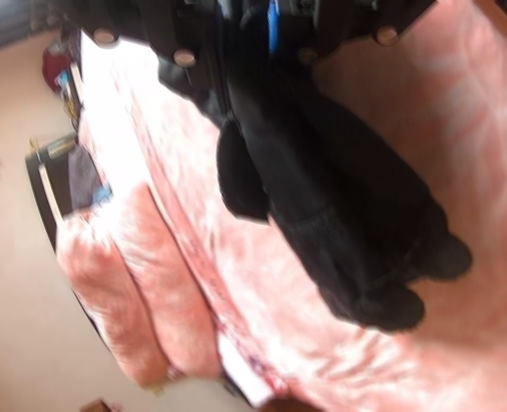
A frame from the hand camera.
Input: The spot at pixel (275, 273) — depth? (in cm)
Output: 38.3
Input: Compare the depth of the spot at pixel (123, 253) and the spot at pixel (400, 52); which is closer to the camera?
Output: spot at pixel (400, 52)
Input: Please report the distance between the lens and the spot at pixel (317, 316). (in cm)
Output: 34.8
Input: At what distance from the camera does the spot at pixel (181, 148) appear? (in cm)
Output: 44.0
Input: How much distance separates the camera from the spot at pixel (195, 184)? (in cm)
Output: 45.9
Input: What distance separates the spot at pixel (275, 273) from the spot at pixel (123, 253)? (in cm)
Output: 51.0
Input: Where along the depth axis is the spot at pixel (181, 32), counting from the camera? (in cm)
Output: 6.0
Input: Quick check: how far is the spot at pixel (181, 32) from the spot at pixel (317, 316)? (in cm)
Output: 37.3
